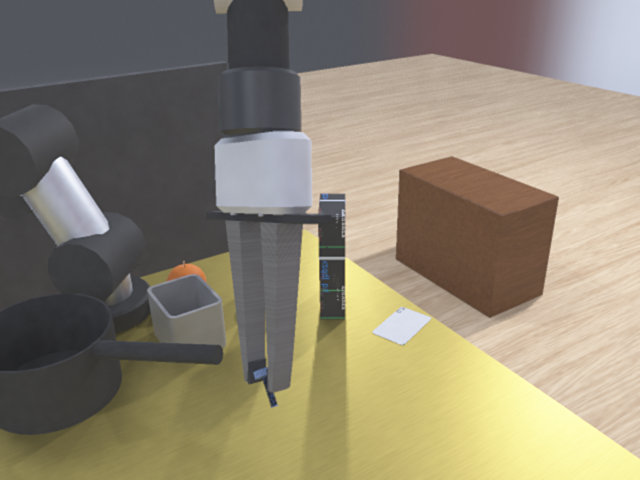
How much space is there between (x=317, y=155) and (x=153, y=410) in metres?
3.113

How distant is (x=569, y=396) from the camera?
1.794 meters

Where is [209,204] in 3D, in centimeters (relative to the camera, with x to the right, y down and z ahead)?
(-26.7, -8.6, 147.8)

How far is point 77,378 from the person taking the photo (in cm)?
72.3

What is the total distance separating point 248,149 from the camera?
41.0cm

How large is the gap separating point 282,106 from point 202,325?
0.504 m

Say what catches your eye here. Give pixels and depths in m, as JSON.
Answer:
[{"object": "pot", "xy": [77, 376], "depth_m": 0.722}, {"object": "bin", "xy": [184, 301], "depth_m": 0.926}]

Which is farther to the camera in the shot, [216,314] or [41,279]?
[41,279]

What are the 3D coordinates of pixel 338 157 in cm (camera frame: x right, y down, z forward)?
(11.3, -50.5, 374.2)

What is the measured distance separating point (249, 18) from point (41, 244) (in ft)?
3.474

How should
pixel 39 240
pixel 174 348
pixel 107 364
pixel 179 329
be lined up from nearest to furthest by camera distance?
1. pixel 174 348
2. pixel 107 364
3. pixel 179 329
4. pixel 39 240

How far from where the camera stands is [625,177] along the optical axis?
335.2 cm

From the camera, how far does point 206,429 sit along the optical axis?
0.734 meters

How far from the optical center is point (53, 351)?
0.867 m

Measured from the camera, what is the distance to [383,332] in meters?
0.903

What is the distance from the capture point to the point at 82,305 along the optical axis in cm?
83.9

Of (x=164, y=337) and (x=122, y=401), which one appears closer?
(x=122, y=401)

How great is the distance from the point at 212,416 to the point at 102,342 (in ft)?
0.527
